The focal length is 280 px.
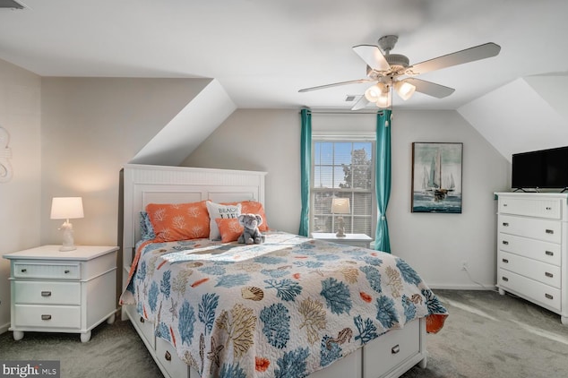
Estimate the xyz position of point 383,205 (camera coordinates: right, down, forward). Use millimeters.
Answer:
(1316, 218, 3678)

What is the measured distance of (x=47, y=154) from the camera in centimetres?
276

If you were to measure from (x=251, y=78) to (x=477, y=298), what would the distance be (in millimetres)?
3637

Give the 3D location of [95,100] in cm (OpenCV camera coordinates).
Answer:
(-188, -88, 280)

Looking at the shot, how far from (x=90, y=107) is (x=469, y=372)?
394 centimetres

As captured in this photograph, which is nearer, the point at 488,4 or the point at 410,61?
the point at 488,4

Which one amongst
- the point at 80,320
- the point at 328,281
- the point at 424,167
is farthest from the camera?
the point at 424,167

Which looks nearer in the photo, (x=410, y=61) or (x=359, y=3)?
(x=359, y=3)

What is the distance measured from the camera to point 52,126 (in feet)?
9.06

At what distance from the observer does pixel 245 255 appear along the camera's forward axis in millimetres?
2080

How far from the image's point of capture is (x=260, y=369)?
3.91 feet

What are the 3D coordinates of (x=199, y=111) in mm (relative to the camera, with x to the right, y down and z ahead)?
(-957, -877, 3172)

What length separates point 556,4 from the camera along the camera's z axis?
64.1 inches

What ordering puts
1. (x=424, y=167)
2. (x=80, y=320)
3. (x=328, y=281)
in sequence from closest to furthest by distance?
(x=328, y=281), (x=80, y=320), (x=424, y=167)

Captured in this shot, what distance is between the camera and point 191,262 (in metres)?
1.86

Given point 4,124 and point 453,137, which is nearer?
point 4,124

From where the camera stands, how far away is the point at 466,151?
147 inches

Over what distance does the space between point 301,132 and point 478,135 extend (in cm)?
237

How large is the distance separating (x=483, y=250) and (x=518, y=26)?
288cm

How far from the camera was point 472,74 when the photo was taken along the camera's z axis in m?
2.68

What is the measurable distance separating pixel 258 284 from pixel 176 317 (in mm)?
522

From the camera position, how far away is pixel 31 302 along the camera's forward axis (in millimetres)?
2288

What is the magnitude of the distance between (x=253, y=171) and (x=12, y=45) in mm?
2466
